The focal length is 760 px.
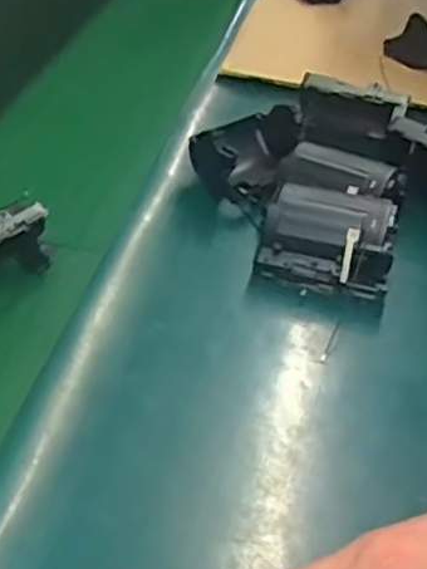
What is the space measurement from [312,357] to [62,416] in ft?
0.411

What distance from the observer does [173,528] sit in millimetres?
295

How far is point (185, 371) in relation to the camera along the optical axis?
356 mm

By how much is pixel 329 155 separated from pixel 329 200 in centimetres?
4.5

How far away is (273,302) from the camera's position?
0.409 metres

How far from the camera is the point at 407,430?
353mm

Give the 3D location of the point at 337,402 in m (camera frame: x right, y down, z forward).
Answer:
(0.056, 0.054, 0.358)

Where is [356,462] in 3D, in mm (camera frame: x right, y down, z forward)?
(60, 76, 332)

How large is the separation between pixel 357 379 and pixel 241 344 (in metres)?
0.057

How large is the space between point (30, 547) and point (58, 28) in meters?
1.193

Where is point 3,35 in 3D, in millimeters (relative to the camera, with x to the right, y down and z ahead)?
(-377, -446, 1343)

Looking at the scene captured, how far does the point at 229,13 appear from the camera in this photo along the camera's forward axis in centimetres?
73.3

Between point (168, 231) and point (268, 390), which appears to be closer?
point (268, 390)

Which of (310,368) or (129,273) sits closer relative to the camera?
(310,368)

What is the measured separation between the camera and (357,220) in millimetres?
401

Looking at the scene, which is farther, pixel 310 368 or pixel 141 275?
pixel 141 275

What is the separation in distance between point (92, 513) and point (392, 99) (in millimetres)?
338

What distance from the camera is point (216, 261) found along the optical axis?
1.416 ft

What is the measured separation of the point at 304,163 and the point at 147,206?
0.094 metres

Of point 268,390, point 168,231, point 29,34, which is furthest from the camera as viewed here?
point 29,34

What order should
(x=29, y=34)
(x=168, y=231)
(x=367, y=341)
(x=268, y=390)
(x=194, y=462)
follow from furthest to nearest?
(x=29, y=34)
(x=168, y=231)
(x=367, y=341)
(x=268, y=390)
(x=194, y=462)

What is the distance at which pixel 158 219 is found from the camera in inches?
17.84

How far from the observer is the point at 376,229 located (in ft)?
1.309
